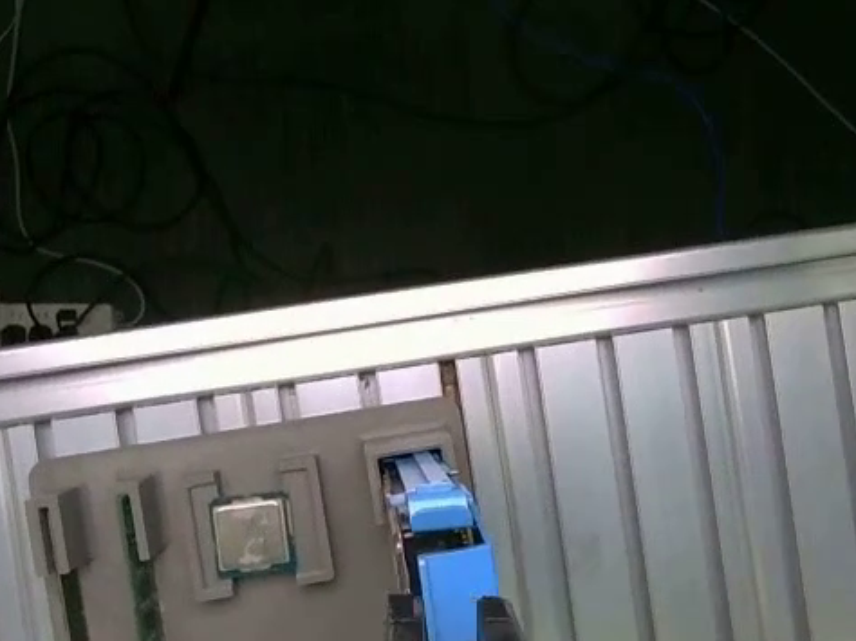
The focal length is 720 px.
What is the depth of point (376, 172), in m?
1.190
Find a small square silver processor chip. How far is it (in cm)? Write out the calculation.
Position in the image: (253, 540)
Edges: (248, 497), (256, 572)
Apparent size = √((256 − 248)² + (572 − 497)²) = 75 px
Real size ≈ 3.5 cm
Depth = focal length × real size / apparent size = 720 × 3.5 / 75 = 33.6 cm
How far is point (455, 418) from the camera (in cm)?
34.7
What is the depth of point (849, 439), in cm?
36.4
